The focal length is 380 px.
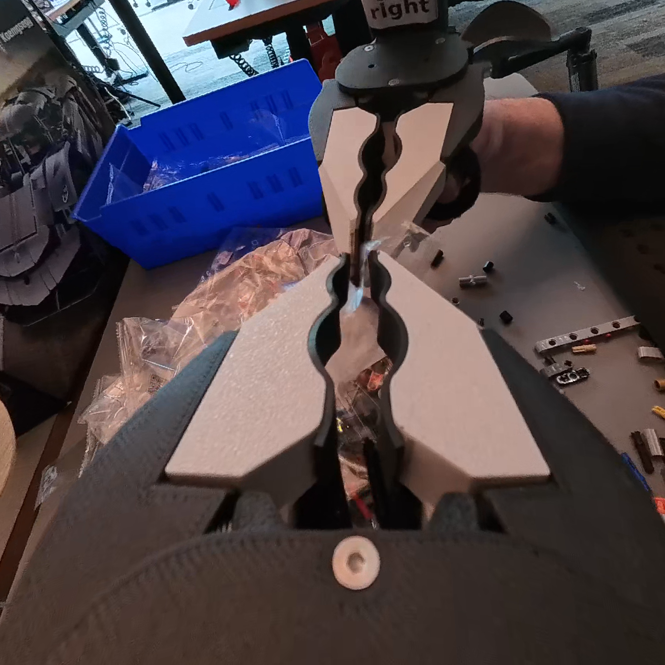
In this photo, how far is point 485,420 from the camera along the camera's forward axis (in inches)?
2.84

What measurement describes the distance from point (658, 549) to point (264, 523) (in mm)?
56

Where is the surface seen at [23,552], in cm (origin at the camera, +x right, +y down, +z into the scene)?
(-23.8, 16.8, 33.8)

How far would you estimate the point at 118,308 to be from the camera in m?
0.473

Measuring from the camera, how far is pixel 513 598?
48 millimetres

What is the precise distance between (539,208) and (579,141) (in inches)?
3.77

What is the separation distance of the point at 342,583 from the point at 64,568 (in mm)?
38

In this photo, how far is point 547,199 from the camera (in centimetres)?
31.4

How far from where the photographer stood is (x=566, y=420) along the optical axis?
7.1 cm

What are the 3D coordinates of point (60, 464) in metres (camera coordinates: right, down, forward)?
(-0.237, 0.112, 0.372)

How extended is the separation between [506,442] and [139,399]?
0.329m

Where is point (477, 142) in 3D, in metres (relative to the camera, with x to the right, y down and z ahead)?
(0.101, -0.132, 0.244)

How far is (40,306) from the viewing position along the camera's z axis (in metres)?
0.394

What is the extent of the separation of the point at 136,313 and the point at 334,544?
1.521ft

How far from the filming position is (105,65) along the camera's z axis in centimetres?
295.7

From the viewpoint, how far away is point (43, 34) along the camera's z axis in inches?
17.64

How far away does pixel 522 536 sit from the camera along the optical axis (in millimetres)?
57

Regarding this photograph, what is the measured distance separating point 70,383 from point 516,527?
459mm
